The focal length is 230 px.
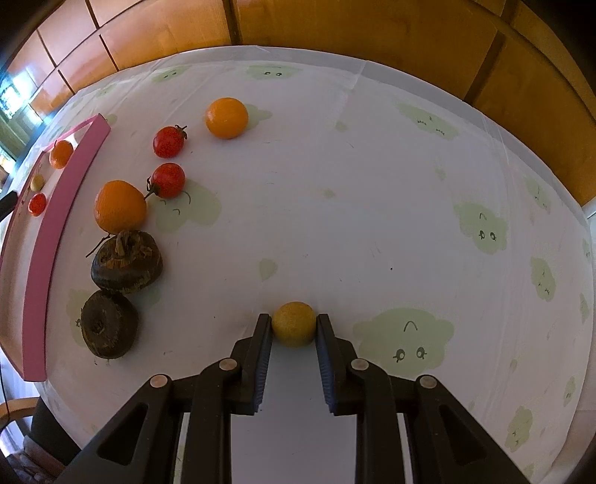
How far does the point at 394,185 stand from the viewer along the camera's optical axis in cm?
14.7

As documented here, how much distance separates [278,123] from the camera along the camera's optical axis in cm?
16.6

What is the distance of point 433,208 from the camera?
14.2 cm

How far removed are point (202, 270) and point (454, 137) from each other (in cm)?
25.9

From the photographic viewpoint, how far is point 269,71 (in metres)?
0.20

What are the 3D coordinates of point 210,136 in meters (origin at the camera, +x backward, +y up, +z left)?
(-0.165, 0.106, 0.071)

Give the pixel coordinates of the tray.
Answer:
(63, 194)

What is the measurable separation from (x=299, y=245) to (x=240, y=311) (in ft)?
0.17

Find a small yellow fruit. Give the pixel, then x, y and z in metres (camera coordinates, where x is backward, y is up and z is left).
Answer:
(293,327), at (-0.108, -0.032, 0.000)

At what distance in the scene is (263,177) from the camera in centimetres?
15.0

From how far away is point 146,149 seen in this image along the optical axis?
0.16m

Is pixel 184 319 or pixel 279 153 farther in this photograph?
pixel 279 153

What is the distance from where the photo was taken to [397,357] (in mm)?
114

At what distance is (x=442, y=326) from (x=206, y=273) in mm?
151

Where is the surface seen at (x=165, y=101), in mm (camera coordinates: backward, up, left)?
(-187, 186, 149)

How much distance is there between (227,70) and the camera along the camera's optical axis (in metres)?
0.20

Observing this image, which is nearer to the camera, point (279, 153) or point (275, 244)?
point (275, 244)

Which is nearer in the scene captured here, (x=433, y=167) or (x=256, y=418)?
(x=256, y=418)

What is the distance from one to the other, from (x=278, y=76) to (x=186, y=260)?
0.22 meters
